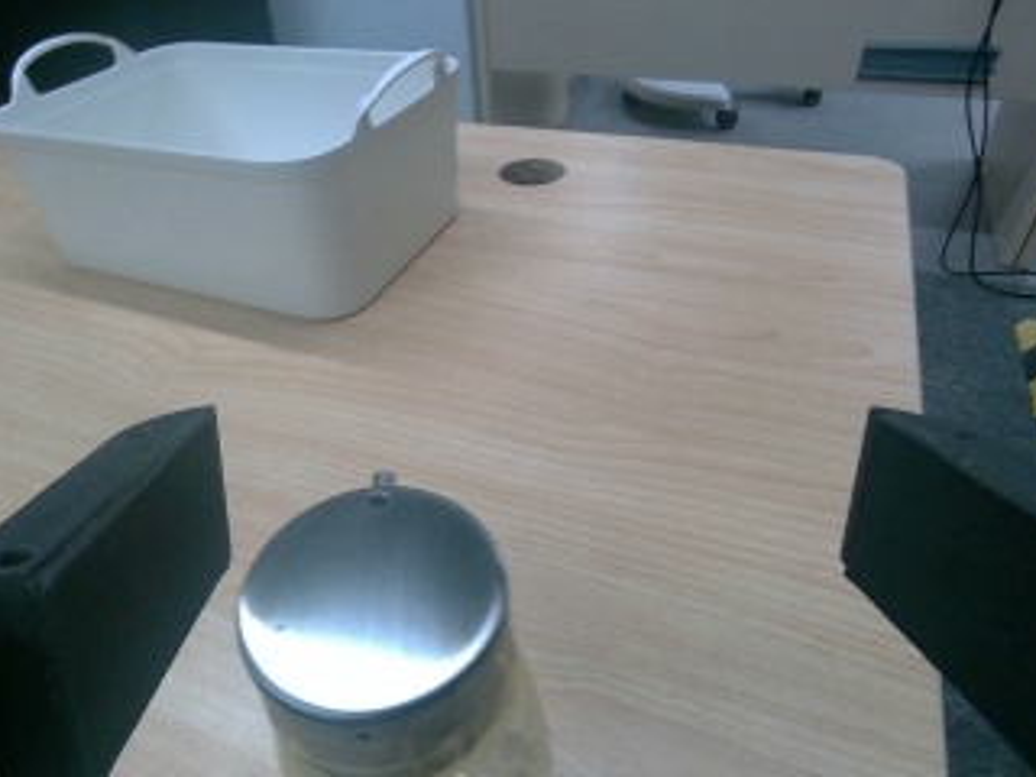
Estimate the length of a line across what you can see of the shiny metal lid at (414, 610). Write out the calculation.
True span ≈ 4.7 cm
Endpoints: (256, 682), (504, 570)
Apparent span = √((504 − 256)² + (682 − 570)²) = 272 px
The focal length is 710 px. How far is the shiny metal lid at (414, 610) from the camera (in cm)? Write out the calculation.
Depth = focal length × true span / apparent span = 710 × 4.7 / 272 = 12.3 cm
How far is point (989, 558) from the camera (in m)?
0.072
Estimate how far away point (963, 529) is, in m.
0.075
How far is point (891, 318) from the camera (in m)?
0.356
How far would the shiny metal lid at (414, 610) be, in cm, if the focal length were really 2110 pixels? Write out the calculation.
Depth = focal length × true span / apparent span = 2110 × 4.7 / 272 = 36.5 cm
